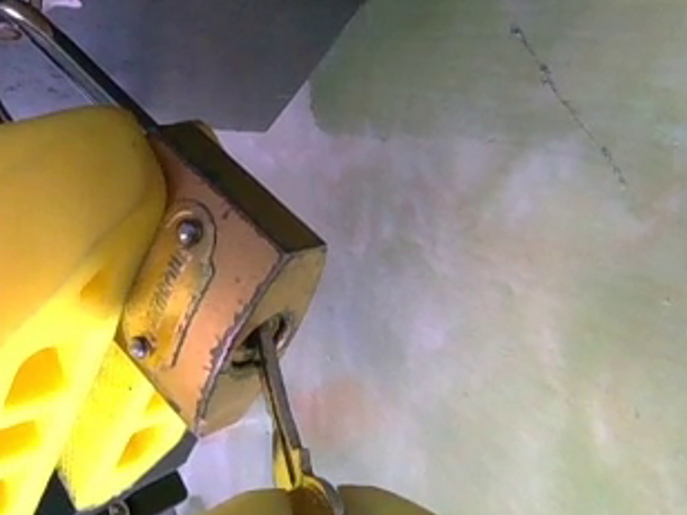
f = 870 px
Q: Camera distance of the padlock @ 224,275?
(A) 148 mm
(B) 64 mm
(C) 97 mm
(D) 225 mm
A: C
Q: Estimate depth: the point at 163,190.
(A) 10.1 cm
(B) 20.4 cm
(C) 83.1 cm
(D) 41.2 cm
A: A
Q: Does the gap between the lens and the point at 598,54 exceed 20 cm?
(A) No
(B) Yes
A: A
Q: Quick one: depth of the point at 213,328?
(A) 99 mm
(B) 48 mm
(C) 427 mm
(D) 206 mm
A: A
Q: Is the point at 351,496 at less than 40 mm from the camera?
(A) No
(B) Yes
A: A
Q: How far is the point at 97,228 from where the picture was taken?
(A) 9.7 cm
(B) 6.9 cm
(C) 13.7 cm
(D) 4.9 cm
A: A
